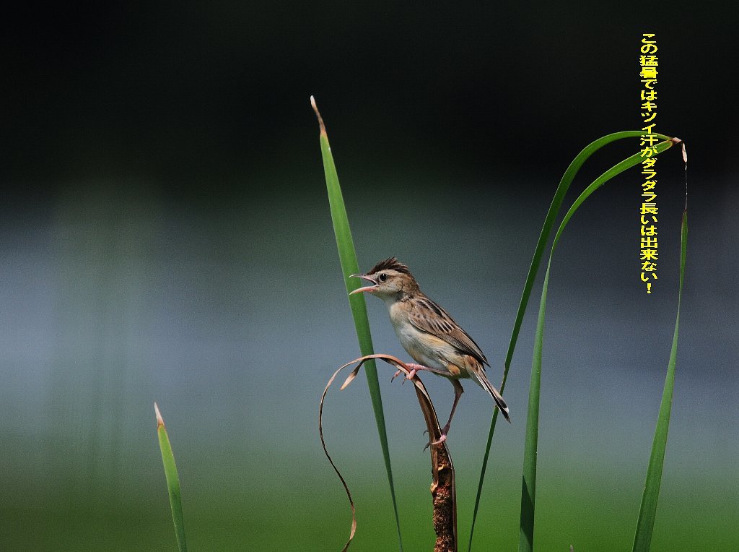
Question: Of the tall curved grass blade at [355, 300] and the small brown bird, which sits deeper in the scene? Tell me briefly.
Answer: The more distant is the small brown bird.

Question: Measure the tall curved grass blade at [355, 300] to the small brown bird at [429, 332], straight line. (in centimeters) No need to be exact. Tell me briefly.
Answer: My estimate is 11 cm.

